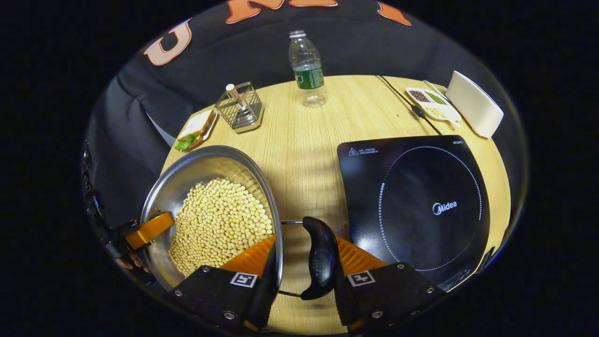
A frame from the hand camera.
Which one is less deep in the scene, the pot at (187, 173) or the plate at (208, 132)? Out of the pot at (187, 173) and the plate at (208, 132), closest to the camera is the pot.
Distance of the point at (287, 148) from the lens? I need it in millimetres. The camera sees the point at (287, 148) at a depth of 234 mm.
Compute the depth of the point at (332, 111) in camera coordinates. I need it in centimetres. The point at (332, 111) appears at a camera distance of 26.5 cm.
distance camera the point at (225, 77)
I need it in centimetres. The distance between the lens and the point at (225, 77) is 32.1 cm.
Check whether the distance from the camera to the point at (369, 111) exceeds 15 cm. Yes
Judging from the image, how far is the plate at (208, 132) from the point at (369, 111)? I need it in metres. The point at (369, 111) lies at a distance from the plate at (208, 132) of about 0.363 m.
